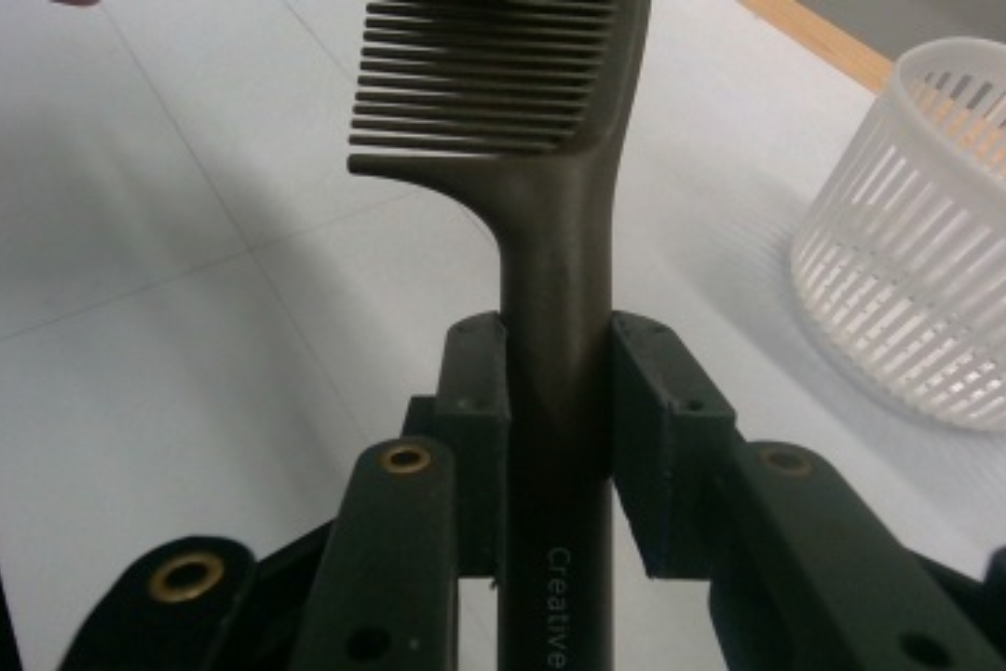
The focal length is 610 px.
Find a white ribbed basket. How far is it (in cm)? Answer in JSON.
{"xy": [943, 244], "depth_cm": 20.3}
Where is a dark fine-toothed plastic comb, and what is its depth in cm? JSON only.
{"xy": [498, 76], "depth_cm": 8.5}
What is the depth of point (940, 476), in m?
0.233
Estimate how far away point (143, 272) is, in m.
0.240
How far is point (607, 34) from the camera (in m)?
0.087
